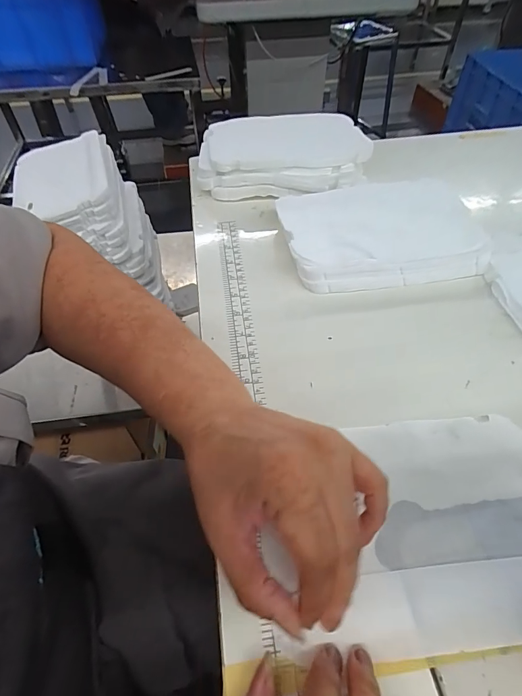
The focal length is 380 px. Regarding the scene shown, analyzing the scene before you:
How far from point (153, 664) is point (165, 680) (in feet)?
0.08

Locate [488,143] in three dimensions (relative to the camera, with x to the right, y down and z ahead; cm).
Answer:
(33.3, -29.9, 55.3)

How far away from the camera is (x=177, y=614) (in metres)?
0.29

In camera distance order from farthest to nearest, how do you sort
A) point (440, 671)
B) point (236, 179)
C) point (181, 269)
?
1. point (181, 269)
2. point (236, 179)
3. point (440, 671)

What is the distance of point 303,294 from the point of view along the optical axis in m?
0.37

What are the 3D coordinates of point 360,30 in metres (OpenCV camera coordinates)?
(0.410, -1.312, 1.556)

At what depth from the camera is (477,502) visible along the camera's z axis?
0.804 feet

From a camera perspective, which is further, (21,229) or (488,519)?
(21,229)

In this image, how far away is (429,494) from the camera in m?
0.25

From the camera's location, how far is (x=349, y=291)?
36.7cm

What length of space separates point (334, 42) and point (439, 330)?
5.941ft

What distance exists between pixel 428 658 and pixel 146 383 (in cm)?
21.8

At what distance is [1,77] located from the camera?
116.1 centimetres

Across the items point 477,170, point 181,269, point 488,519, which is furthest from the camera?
point 181,269

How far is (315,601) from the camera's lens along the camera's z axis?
173mm

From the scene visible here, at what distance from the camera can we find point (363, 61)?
1.86 metres

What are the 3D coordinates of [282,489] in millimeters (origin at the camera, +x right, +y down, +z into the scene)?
(10, 63, 167)

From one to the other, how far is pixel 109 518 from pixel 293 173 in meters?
0.41

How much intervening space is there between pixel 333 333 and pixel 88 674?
30.9 centimetres

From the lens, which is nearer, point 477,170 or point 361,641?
point 361,641

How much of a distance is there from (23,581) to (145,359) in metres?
0.13

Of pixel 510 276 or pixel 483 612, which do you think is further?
pixel 510 276

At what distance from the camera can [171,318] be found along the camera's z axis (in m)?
0.28
